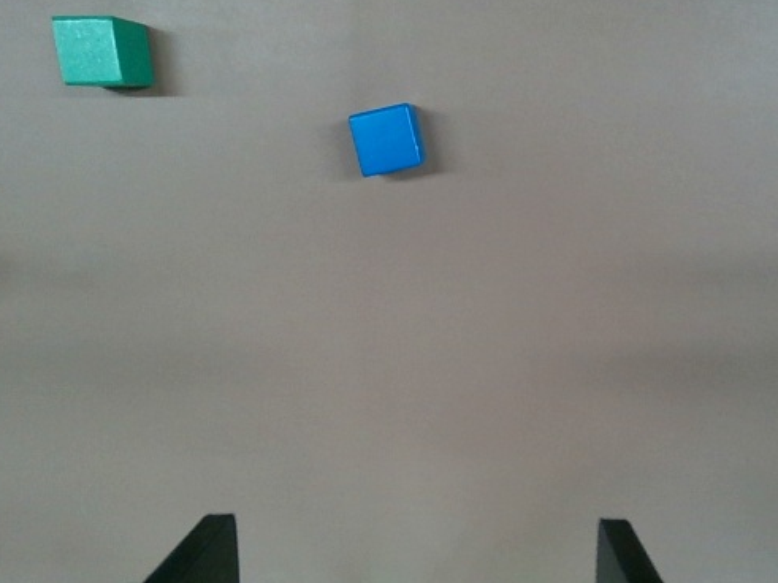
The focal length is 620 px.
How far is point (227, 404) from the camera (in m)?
0.618
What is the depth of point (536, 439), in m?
0.619
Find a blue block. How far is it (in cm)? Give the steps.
Location: (385, 133)
Opposite edges: (356, 147), (420, 132)
Apparent size = √((420 − 356)² + (147 − 132)²) = 66 px
Real size ≈ 5.4 cm
Depth = focal length × real size ÷ apparent size = 620 × 5.4 ÷ 66 = 50.7 cm
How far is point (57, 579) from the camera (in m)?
0.689
